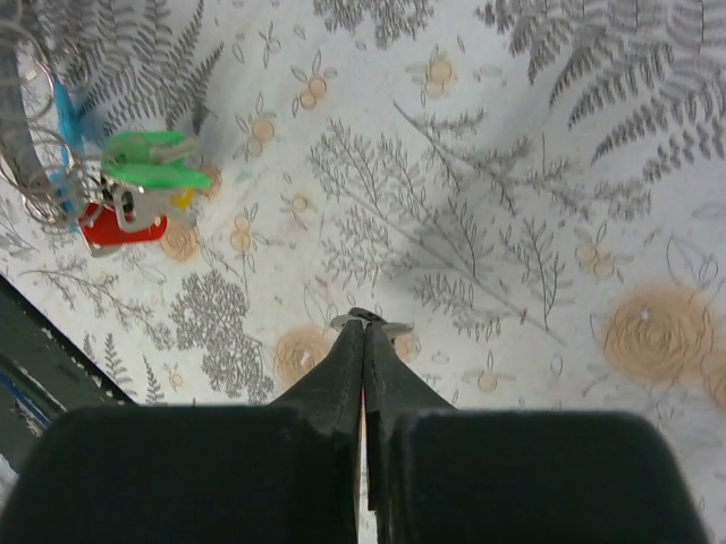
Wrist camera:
Q1. Measure the point at <301, 74> to the point at <24, 341>, straight line.
(a) 5.2 in (b) 10.6 in (c) 21.6 in
A1. b

Q2. Distance of the point at <639, 496> from camera < 0.7 in?
(a) No (b) Yes
A2. a

Q3. Along the viewing direction, how far away is the point at <24, 341>?
(a) 12.1 in (b) 7.4 in (c) 19.8 in (d) 4.5 in
A3. a

